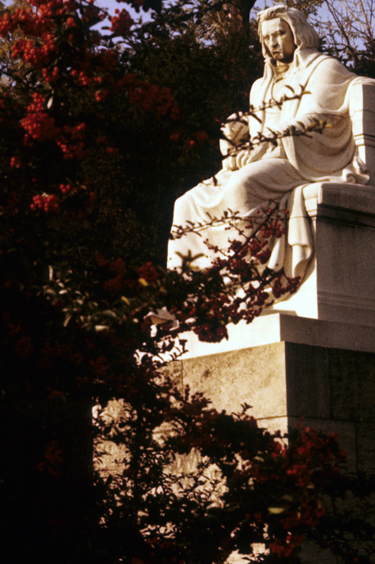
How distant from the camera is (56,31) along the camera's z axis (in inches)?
105

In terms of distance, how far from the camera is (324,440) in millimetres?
2645

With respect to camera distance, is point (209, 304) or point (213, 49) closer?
point (209, 304)

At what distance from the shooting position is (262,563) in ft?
9.86

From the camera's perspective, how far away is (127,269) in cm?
281

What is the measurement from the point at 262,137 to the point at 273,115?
115 inches

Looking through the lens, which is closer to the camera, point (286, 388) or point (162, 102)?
point (162, 102)

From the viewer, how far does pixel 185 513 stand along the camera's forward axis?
2.89m

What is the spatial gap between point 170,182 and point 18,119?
18.0 feet

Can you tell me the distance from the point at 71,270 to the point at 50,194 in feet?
1.22

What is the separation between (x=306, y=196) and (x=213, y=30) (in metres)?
7.14

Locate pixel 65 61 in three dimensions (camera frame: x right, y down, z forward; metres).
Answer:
(-0.35, -0.62, 2.74)

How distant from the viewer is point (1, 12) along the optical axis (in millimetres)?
2871

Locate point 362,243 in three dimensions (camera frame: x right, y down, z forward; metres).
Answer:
(0.94, -0.21, 5.17)

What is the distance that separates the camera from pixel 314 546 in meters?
4.35

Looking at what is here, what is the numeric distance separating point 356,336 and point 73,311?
2.76 meters

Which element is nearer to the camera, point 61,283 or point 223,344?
point 61,283

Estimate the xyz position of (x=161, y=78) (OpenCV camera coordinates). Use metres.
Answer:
(-0.22, -1.74, 8.34)

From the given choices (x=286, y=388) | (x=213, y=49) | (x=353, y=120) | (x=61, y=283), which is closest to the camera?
(x=61, y=283)

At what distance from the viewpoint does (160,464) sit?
3.14m

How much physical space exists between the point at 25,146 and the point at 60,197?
0.19 metres

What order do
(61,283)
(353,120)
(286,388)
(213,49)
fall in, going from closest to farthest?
(61,283) → (286,388) → (353,120) → (213,49)

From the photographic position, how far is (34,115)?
8.74 ft
